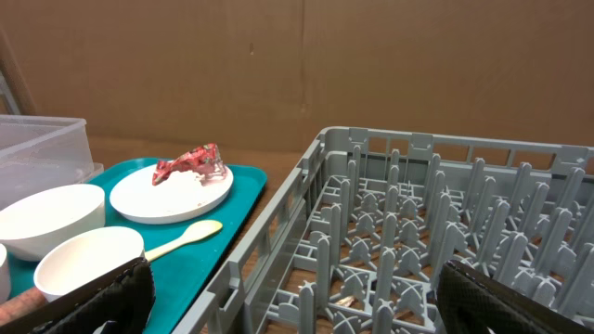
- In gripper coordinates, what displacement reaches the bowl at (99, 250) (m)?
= 0.172 to the left, then 0.106 down, then 0.135 forward
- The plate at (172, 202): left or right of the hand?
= left
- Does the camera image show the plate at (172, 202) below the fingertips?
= no
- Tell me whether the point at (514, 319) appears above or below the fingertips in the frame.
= below
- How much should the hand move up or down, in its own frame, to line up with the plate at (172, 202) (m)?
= 0.172 down
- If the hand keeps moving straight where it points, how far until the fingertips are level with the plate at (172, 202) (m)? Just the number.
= 0.322
